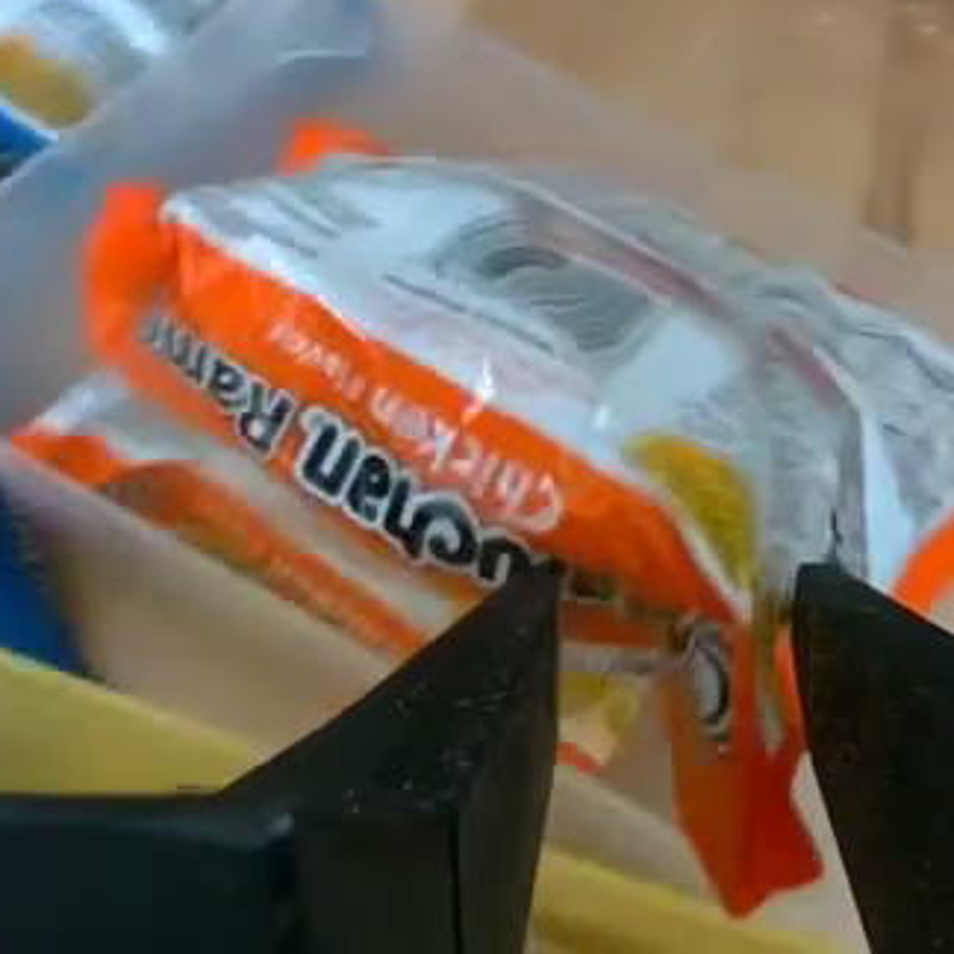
Question: Work out how far the gripper fingertips are from the orange-and-white plastic noodle packet near (552, 469). (Unit: centimetres) Answer in JSON.
Answer: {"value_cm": 2.1}

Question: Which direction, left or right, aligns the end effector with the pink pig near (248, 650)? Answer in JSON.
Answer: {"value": null}

